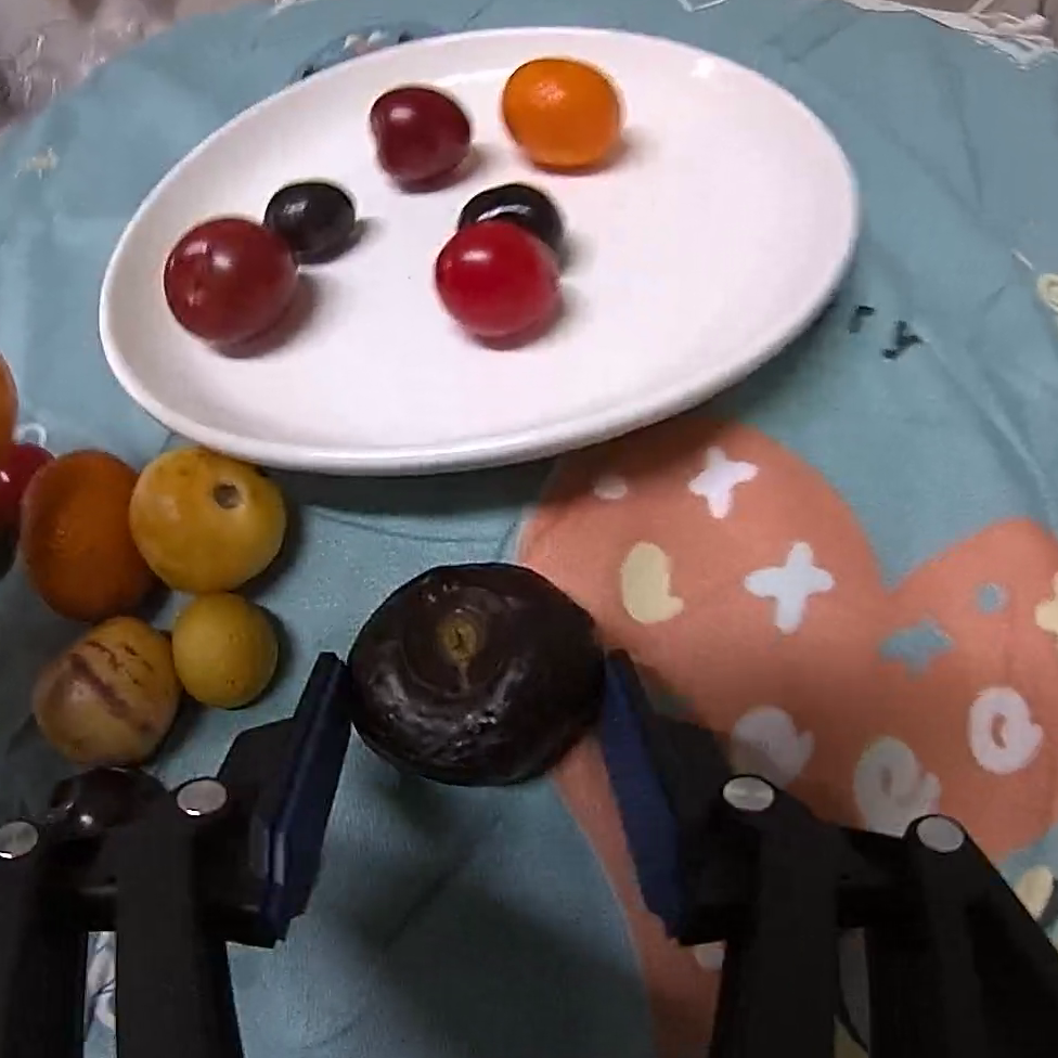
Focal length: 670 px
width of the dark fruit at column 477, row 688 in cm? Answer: 4.5 cm
